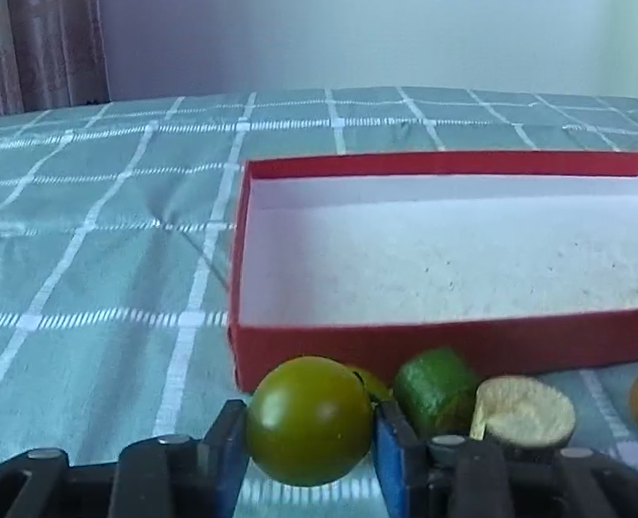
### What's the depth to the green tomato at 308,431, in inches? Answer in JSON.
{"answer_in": 5.3}

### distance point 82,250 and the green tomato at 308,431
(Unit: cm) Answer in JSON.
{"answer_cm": 26.1}

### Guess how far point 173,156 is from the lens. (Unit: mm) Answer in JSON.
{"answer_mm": 498}

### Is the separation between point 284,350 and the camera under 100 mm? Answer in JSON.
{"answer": false}

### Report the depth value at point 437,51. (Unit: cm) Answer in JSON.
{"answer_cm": 116.5}

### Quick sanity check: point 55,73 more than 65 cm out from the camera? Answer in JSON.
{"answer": true}

